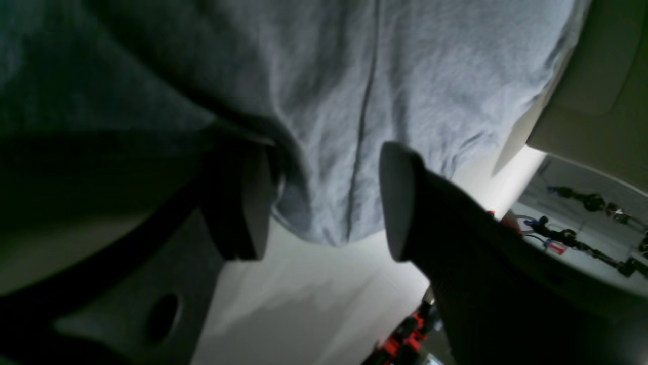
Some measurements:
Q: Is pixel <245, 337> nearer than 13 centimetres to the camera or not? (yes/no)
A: No.
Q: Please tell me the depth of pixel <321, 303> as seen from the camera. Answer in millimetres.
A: Around 222 millimetres.
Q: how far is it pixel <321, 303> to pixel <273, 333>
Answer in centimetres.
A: Around 4.4 centimetres.
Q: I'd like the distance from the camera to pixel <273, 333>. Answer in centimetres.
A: Around 19.5 centimetres.
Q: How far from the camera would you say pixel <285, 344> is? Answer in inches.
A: Around 8.6 inches.
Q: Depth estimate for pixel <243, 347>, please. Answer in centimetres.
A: Around 17.7 centimetres.
